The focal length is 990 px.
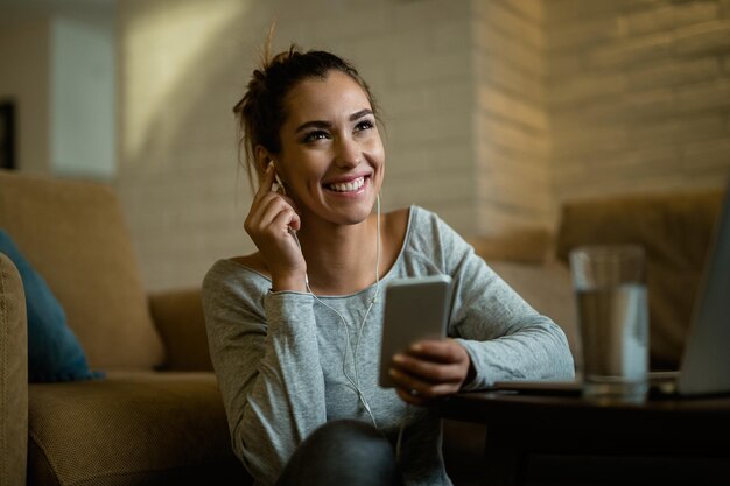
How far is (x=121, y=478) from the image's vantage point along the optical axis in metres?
1.57

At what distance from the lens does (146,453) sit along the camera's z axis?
1.61m

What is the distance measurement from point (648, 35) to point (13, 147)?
163 inches

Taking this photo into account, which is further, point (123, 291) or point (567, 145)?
point (567, 145)

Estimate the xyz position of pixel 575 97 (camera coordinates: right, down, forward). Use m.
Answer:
(0.75, -0.52, 3.49)

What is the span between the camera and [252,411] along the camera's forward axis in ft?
4.35

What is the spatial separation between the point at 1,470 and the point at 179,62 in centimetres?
286

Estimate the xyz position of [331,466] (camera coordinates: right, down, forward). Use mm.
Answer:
(-36, 243, 1069)

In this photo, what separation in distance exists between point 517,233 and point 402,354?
5.74 ft

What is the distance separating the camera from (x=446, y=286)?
102 centimetres

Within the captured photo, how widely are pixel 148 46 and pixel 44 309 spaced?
2.52 m

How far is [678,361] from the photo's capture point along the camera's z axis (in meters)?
2.38

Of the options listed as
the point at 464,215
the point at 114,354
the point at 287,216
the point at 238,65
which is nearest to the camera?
the point at 287,216

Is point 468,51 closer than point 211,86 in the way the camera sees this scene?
Yes

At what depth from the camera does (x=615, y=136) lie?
11.2ft

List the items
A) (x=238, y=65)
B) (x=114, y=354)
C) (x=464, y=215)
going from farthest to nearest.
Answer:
(x=238, y=65) > (x=464, y=215) > (x=114, y=354)

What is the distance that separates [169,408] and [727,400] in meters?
1.04

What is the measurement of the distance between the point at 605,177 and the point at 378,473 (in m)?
2.53

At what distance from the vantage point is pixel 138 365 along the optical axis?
7.57 feet

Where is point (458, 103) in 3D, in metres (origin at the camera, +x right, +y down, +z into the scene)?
(0.31, -0.47, 3.29)

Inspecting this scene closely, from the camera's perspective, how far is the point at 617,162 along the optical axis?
3.41 m

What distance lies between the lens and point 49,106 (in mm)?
5926
